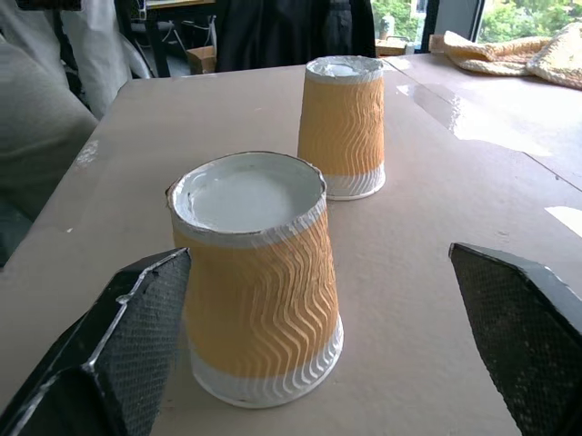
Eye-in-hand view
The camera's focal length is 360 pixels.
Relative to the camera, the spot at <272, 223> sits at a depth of 12cm.
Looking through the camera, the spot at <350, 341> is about 17cm away.
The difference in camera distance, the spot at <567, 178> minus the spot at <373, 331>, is 10cm.
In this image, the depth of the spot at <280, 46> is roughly 87cm.
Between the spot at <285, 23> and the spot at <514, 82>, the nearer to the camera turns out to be the spot at <514, 82>.
